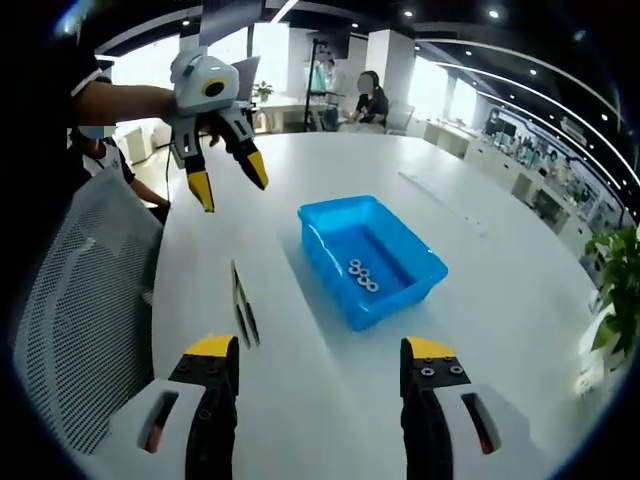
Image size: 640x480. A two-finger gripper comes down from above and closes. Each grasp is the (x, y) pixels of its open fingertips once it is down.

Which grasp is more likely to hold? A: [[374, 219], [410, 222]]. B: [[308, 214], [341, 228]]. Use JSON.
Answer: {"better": "B", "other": "off_balance"}

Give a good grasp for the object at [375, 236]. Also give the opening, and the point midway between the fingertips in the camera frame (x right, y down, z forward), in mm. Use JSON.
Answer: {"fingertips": [[304, 274], [343, 262]], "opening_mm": 49, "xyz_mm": [2, 28, 238]}

